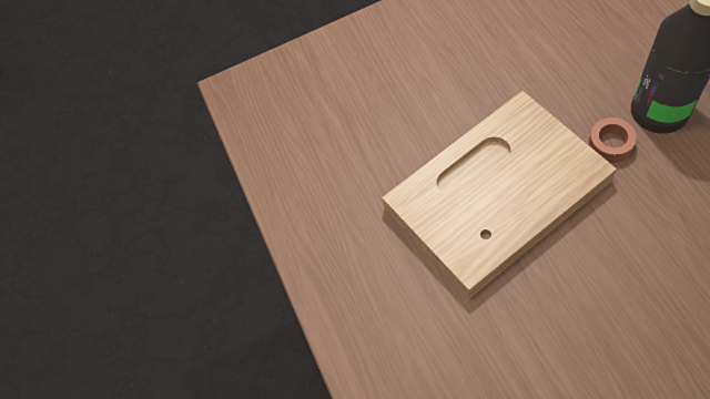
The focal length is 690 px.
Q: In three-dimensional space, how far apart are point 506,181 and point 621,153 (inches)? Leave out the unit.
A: 5.3
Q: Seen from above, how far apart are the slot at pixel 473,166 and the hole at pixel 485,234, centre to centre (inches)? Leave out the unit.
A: 3.4
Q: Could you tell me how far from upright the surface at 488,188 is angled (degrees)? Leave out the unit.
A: 90
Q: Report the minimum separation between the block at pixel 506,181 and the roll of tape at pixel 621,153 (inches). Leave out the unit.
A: 0.4
